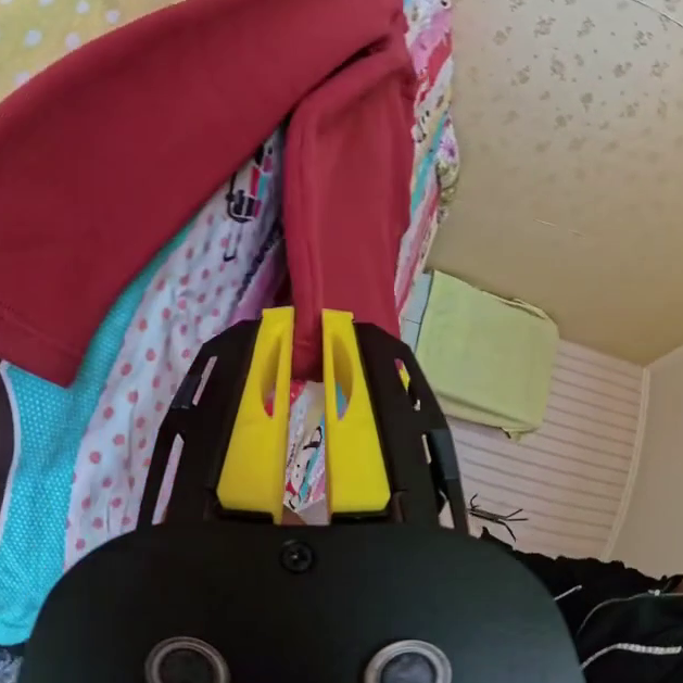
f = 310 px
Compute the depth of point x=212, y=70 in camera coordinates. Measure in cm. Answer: It's about 13.1cm away.
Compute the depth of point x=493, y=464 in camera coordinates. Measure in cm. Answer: It's about 235.7cm away.
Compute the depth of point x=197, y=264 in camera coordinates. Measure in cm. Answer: It's about 20.4cm away.
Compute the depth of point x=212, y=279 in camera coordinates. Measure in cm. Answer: It's about 22.9cm away.
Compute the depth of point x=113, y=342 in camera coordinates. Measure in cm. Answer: It's about 15.1cm away.
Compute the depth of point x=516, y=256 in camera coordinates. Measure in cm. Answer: It's about 186.4cm away.
